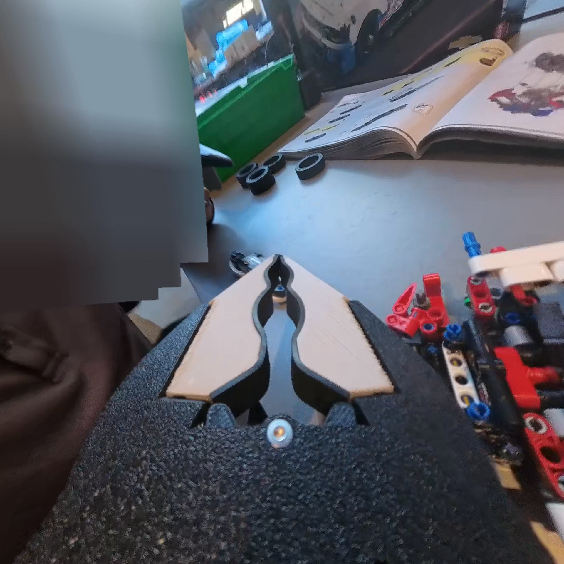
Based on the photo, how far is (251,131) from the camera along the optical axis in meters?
0.473

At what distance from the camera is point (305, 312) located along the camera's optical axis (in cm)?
9.2

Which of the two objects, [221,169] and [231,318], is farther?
[221,169]

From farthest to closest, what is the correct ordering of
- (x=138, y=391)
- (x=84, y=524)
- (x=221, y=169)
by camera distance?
(x=221, y=169) > (x=138, y=391) > (x=84, y=524)

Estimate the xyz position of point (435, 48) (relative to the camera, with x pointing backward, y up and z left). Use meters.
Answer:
(-0.354, 0.351, -0.230)

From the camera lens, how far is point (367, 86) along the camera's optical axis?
1.520 feet

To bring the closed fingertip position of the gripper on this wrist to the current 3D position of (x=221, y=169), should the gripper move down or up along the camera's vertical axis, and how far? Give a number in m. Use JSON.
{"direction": "up", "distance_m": 0.213}

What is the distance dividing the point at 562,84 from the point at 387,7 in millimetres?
313

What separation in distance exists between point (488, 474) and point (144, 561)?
0.065 meters

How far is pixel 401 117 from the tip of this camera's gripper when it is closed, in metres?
0.228

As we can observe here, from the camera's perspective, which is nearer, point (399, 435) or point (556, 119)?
point (399, 435)

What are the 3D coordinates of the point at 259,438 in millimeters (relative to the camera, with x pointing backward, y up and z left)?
(-51, -33, 5)

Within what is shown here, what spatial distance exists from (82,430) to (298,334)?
24.4cm

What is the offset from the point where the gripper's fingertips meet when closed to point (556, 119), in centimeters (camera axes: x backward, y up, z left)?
(-2.1, 10.5, -20.2)

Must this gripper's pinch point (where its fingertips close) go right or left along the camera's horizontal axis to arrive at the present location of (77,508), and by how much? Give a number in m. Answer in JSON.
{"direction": "left", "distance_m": 0.038}

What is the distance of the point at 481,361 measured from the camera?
9.3 cm

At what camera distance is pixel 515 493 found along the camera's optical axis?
0.299 ft

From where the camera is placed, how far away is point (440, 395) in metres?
0.063

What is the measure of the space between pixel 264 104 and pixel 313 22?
0.199m

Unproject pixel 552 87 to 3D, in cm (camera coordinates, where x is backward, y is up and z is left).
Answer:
(-20.6, 16.9, -23.5)

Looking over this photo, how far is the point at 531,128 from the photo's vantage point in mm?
173

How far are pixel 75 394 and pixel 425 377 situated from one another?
10.89 inches

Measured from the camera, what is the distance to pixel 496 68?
261 millimetres

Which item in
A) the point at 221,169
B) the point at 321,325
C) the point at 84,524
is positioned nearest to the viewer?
the point at 84,524

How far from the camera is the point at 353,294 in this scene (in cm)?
18.1

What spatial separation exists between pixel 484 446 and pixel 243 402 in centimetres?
9.3

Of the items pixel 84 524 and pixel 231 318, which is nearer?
pixel 84 524
